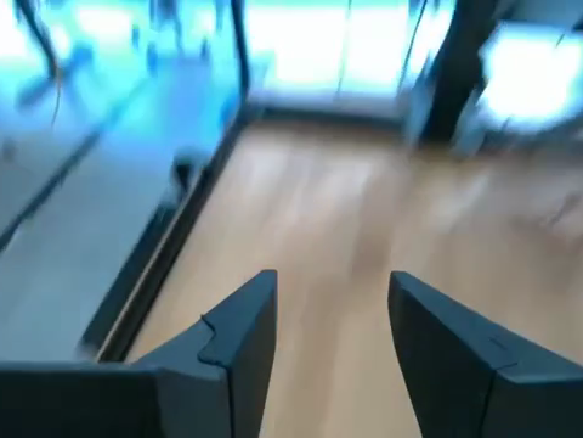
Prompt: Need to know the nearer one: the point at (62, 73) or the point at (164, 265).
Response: It's the point at (164, 265).

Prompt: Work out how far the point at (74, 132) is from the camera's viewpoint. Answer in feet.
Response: The point at (74, 132) sits about 7.7 feet away.

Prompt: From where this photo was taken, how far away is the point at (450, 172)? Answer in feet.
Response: 2.1 feet.

